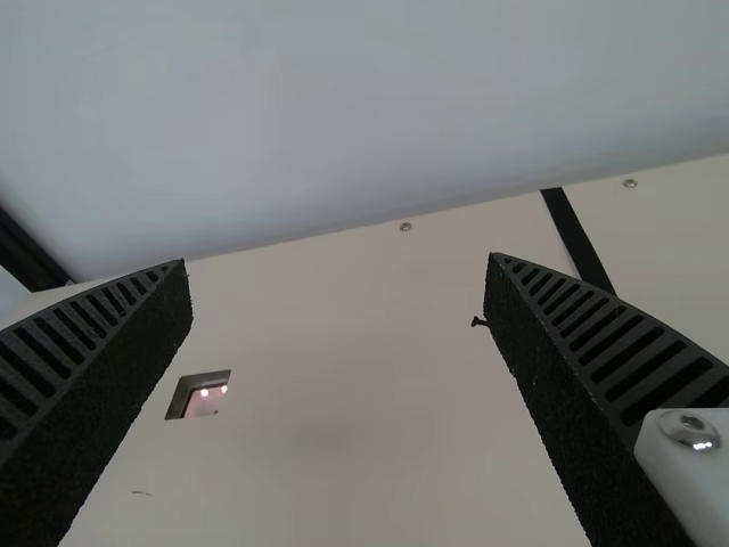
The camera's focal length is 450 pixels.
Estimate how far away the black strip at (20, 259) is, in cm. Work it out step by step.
Real size ≈ 6.1 cm
Endpoints: (9, 271), (37, 243)
Apparent size = sqrt((37 - 9)^2 + (271 - 243)^2) = 40 px
Depth = focal length * real size / apparent size = 450 * 6.1 / 40 = 68.6 cm
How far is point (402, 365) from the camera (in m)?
0.42
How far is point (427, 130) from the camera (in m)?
0.55
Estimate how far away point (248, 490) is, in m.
0.37
